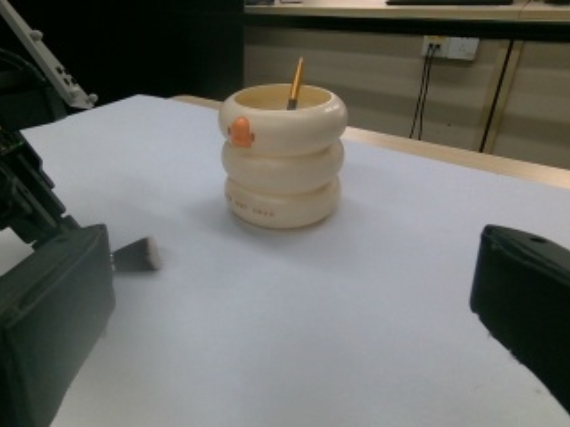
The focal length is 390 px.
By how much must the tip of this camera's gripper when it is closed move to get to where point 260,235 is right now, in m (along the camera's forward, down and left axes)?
(0.203, 0.010, 0.021)

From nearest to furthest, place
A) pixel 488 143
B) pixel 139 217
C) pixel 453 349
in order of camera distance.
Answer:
pixel 453 349, pixel 139 217, pixel 488 143

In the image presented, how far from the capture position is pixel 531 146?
54.77 inches

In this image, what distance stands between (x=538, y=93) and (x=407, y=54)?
0.446 metres

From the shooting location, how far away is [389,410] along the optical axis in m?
0.192

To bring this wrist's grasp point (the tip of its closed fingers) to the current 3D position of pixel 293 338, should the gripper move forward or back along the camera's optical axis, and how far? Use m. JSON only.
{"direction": "forward", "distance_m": 0.115}

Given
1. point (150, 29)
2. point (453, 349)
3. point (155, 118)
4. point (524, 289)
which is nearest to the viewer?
point (524, 289)

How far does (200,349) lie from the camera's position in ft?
0.719

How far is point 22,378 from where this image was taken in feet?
0.177

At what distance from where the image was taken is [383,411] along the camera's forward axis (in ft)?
0.627

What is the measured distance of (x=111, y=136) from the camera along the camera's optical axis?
1.677ft

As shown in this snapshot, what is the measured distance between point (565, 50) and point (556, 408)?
4.594 ft

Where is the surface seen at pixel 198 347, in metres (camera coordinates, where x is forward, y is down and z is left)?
(0.221, 0.078, 0.050)

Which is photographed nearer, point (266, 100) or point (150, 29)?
point (266, 100)

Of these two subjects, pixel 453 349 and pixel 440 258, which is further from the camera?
pixel 440 258

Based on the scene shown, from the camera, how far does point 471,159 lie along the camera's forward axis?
1.616 ft

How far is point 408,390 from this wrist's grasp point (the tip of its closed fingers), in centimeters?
13.5

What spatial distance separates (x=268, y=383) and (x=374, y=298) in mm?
93

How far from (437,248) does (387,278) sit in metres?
0.057

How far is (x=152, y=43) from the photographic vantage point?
1.272m

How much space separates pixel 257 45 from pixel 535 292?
186.2cm

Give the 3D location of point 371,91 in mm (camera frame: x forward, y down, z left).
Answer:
(1576, -490, -343)

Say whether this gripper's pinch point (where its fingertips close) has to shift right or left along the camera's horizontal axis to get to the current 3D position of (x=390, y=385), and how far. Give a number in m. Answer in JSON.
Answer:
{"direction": "right", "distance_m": 0.054}

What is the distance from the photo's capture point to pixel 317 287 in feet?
0.868

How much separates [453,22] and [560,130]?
60.1 cm

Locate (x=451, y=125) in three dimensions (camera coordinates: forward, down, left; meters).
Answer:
(1.486, -0.329, -0.618)

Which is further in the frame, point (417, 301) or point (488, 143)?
point (488, 143)
